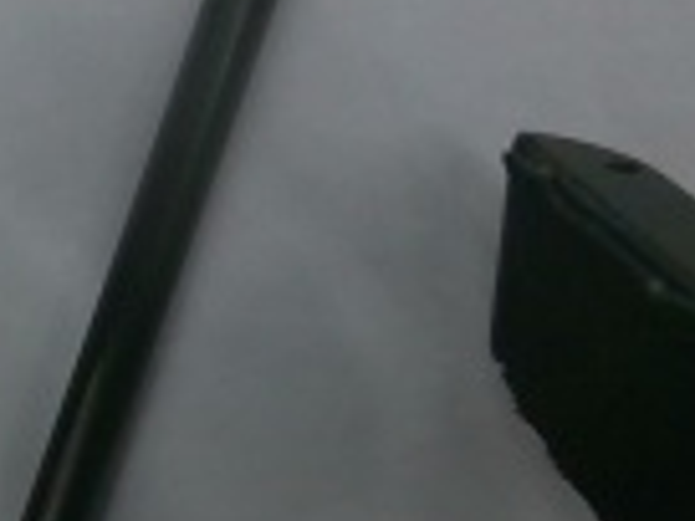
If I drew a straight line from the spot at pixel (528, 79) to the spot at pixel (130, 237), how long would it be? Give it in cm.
roughly 4.5 centimetres
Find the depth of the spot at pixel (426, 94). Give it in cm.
roughly 12.1 centimetres
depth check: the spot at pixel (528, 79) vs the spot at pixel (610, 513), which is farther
the spot at pixel (528, 79)
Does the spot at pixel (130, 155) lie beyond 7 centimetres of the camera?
yep
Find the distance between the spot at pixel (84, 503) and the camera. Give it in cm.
roughly 12.1 centimetres
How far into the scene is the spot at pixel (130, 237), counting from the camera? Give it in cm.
roughly 11.7 centimetres
